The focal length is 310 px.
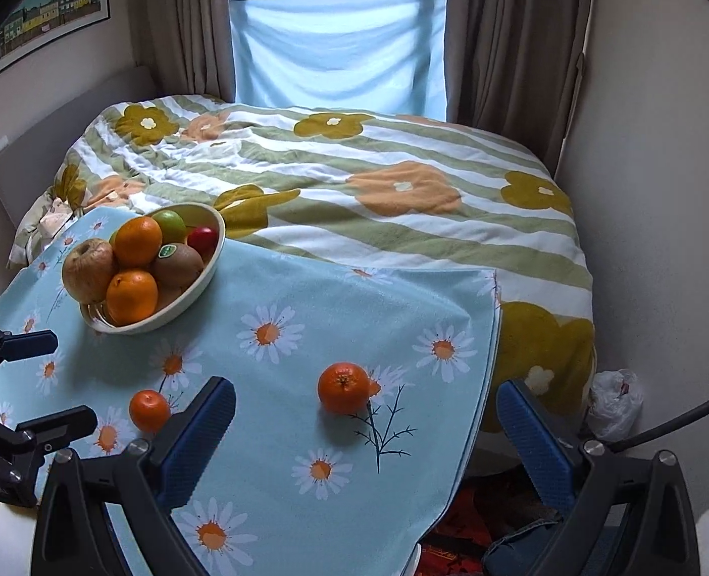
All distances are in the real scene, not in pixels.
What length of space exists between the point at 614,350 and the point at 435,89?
1285 mm

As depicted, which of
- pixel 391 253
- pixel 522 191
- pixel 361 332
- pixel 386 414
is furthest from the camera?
pixel 522 191

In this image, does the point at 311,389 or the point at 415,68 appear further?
the point at 415,68

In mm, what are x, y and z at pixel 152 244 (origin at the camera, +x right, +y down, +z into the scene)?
(-204, -45, 263)

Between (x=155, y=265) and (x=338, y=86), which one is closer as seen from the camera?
(x=155, y=265)

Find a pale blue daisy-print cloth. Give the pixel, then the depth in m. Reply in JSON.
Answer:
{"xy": [344, 302], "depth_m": 0.287}

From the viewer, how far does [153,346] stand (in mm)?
254

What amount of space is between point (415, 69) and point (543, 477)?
152.3 centimetres

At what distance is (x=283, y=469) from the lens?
0.19 metres

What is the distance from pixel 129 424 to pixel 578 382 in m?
0.61

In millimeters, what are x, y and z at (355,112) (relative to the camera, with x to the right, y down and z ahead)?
(1, -682, 1069)

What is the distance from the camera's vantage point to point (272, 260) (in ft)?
1.06

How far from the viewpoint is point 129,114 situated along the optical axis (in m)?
0.93

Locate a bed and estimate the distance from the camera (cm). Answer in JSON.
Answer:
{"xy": [414, 190], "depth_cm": 71.1}

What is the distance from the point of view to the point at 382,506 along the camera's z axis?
17.1 cm

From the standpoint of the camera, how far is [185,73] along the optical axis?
1.17 meters

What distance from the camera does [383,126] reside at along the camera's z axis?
3.118 feet

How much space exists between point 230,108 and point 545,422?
4.897ft

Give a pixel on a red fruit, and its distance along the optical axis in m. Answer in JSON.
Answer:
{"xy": [202, 240], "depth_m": 0.312}

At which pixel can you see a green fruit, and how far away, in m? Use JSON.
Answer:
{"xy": [170, 224], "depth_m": 0.306}

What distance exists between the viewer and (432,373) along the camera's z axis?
0.24 metres
